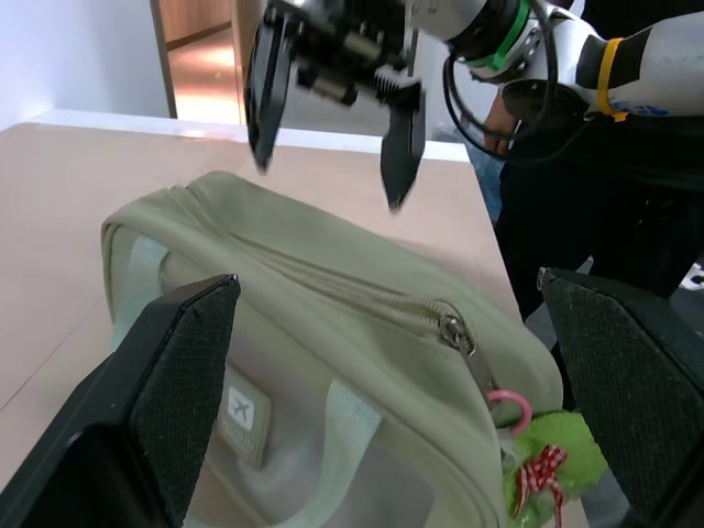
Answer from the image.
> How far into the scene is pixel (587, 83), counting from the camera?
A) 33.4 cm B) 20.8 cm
A
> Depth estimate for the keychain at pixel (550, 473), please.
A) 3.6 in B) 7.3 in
B
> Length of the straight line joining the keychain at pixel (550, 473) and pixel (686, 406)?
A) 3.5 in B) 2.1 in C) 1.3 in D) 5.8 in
D
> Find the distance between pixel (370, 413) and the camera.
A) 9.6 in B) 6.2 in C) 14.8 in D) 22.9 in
B
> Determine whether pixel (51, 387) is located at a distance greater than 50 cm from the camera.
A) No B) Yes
A
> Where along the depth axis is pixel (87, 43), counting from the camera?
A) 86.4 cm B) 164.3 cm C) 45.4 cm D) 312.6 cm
A
